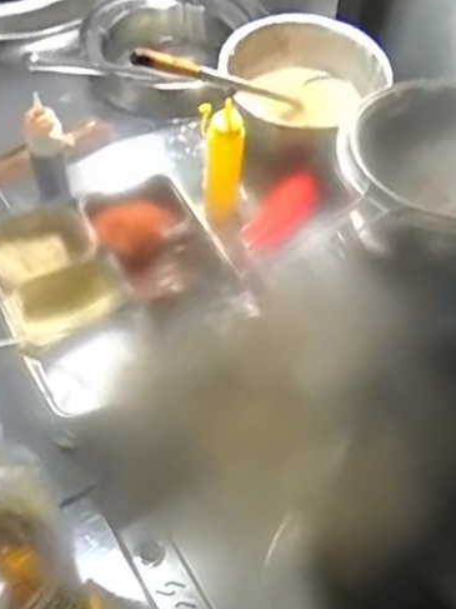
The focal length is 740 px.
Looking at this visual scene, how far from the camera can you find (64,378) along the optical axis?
874 millimetres

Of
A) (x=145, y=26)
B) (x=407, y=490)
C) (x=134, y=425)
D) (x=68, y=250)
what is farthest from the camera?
(x=145, y=26)

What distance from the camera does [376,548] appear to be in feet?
2.488

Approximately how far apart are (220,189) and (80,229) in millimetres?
207

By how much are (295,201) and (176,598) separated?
2.045 ft

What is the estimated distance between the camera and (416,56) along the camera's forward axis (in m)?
1.308

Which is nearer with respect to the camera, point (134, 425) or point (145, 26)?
point (134, 425)

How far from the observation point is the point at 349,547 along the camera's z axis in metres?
0.778

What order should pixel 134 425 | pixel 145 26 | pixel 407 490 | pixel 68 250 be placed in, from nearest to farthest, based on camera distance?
pixel 407 490 < pixel 134 425 < pixel 68 250 < pixel 145 26

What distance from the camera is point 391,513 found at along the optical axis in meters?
0.769

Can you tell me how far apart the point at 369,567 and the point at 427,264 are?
43.9cm

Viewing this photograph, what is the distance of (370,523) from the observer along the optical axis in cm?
77.8

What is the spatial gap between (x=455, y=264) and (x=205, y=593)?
540 mm

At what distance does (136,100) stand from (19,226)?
33.9 centimetres

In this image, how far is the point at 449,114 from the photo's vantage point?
3.305 feet

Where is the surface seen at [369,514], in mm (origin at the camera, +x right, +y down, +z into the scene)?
(155, 231, 783)

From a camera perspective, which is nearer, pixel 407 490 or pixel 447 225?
pixel 407 490

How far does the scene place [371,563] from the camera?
75.1cm

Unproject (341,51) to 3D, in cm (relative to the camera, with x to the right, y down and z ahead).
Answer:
(17.3, -37.5, 117.2)

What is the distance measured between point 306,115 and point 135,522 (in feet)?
2.320

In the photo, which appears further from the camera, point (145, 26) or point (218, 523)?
point (145, 26)

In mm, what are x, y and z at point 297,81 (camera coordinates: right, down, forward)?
(109, -337, 1192)

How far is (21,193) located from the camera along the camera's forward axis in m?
1.152
